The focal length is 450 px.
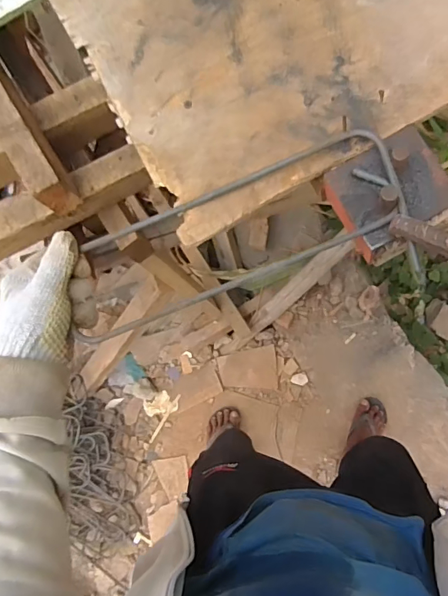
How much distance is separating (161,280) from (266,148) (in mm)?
644

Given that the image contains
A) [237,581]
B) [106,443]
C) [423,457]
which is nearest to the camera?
[237,581]

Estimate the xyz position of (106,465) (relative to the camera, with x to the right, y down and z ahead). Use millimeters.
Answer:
(-338, 512, 1408)

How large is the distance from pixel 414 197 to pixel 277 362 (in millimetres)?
1056

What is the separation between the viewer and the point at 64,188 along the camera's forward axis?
52.4 cm

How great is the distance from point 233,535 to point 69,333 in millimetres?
274

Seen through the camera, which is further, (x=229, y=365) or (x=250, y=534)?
(x=229, y=365)

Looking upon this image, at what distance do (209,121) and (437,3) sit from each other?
10.08 inches

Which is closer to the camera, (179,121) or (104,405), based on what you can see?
(179,121)

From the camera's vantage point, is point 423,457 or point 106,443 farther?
point 106,443

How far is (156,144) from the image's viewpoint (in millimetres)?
482

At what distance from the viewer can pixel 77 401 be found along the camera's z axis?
143.7cm

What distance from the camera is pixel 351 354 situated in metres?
1.349

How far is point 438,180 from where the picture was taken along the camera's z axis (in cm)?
40.1

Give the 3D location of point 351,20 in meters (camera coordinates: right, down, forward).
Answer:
(0.134, -0.280, 0.455)

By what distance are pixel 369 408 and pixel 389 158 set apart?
1.039 meters

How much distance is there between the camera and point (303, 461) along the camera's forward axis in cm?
131.7

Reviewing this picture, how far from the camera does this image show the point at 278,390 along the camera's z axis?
1400 mm

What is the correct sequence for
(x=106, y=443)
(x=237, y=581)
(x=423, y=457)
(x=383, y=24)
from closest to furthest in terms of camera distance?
(x=237, y=581) < (x=383, y=24) < (x=423, y=457) < (x=106, y=443)

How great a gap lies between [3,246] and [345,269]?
101.9 cm

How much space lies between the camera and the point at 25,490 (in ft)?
1.297

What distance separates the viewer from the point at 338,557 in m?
0.411

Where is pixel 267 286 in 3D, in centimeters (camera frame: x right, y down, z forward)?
(14.6, -3.0, 136.9)
